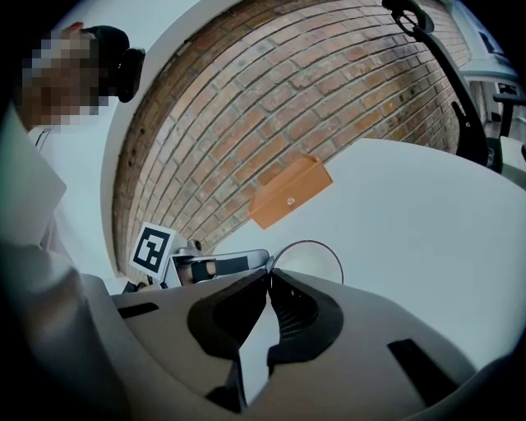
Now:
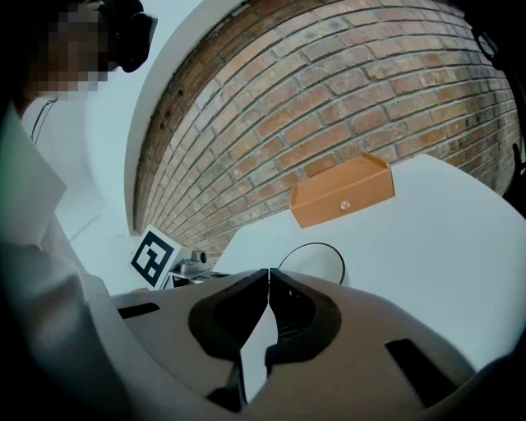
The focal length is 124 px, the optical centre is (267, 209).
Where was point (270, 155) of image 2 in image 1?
[227, 174]
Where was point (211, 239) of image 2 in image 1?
hidden
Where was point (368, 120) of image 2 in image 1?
[301, 125]
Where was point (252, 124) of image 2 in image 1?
[207, 150]
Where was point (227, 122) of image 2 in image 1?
[186, 153]
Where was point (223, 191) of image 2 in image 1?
[194, 213]
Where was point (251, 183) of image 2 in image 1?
[217, 201]
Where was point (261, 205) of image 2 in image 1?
[230, 219]
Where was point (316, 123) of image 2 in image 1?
[258, 139]
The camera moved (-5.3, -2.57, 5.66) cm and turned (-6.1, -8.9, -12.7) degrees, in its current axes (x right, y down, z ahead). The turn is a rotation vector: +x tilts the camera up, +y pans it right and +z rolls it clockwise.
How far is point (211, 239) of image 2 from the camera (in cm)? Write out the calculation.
In image 1: hidden, so can't triangulate
Depth: about 76.0 cm
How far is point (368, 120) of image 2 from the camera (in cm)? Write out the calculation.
In image 1: (301, 125)
Lens distortion: too large to triangulate
Depth: about 23.7 cm
